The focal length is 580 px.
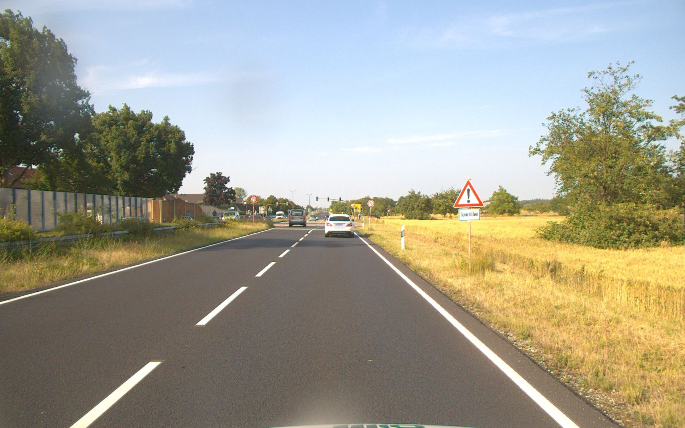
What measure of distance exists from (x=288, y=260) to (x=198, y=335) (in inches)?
450

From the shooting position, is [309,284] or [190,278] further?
[190,278]

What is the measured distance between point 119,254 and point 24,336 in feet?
37.1

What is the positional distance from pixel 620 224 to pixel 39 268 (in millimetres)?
23482

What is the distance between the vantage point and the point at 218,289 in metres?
11.5

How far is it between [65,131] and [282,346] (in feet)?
147

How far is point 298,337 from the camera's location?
7.12 metres

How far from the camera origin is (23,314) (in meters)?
8.58

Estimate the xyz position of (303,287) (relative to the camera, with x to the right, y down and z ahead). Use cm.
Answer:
(-93, 151, 1191)

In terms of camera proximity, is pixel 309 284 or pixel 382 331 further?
pixel 309 284

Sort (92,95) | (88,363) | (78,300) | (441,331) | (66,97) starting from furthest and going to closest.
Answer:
(92,95) → (66,97) → (78,300) → (441,331) → (88,363)

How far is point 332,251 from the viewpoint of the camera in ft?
74.7

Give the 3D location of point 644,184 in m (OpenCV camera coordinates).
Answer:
(14.40, -1.21, 27.95)

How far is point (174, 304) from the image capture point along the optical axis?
9.65m

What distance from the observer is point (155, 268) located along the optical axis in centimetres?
1569

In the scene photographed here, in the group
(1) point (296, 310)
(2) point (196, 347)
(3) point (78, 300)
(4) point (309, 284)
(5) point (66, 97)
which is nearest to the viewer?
(2) point (196, 347)

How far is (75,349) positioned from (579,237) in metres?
26.0

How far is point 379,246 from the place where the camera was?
27.1m

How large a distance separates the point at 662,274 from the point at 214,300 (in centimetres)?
1161

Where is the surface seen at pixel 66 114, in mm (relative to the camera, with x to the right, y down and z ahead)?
(-22856, -7437, 46759)

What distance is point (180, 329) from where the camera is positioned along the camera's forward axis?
7.65m

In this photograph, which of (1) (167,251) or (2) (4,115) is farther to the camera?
(2) (4,115)

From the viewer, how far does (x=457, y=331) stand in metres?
7.59
